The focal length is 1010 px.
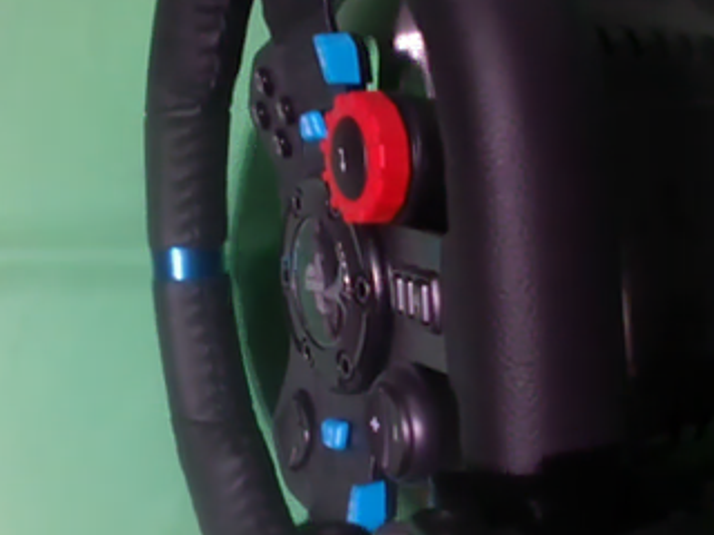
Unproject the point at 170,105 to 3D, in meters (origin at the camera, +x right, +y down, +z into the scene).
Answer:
(-0.066, -0.057, 0.358)

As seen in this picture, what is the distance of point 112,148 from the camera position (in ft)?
1.651

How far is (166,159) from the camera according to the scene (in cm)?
36.7

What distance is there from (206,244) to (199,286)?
0.052 feet

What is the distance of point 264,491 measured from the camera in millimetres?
365

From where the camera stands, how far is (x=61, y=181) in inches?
20.03

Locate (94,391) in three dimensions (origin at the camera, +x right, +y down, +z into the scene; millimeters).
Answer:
(-130, 61, 503)

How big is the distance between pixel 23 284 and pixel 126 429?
90 mm

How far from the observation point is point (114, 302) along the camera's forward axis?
50.0 cm

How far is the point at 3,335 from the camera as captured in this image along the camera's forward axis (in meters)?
0.515

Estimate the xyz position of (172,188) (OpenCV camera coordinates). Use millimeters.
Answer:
(-67, -29, 368)

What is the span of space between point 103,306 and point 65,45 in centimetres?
13.3

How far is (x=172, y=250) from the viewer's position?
1.220ft

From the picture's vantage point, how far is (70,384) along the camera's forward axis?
0.506 m

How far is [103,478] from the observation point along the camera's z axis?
500mm
